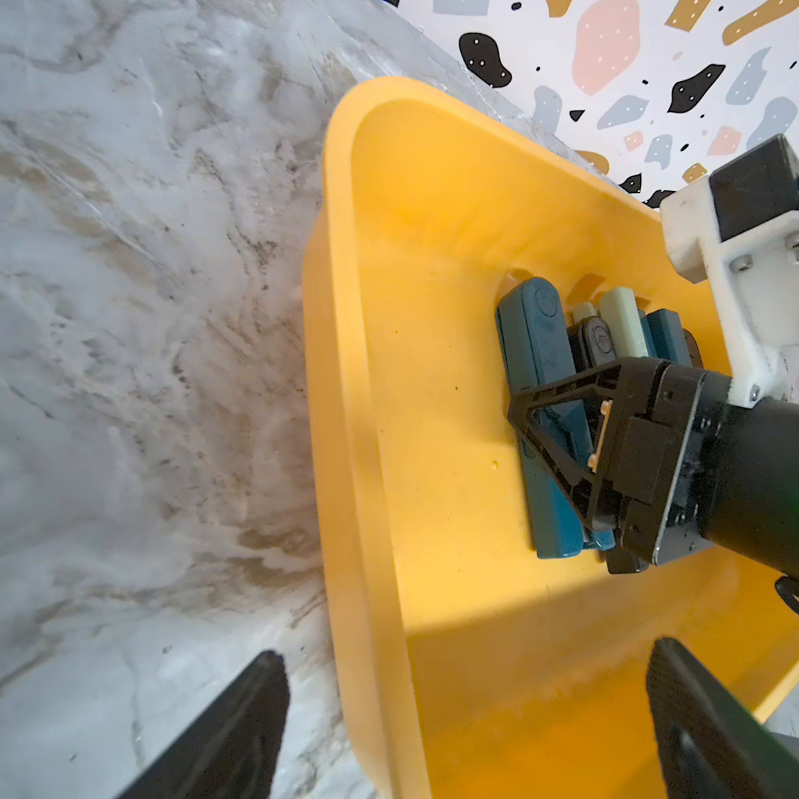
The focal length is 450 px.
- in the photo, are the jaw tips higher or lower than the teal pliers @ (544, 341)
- lower
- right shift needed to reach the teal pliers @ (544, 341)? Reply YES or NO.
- YES
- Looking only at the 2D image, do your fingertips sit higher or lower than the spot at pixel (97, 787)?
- higher
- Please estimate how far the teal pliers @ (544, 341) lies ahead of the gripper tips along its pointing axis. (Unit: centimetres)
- 17.0 centimetres
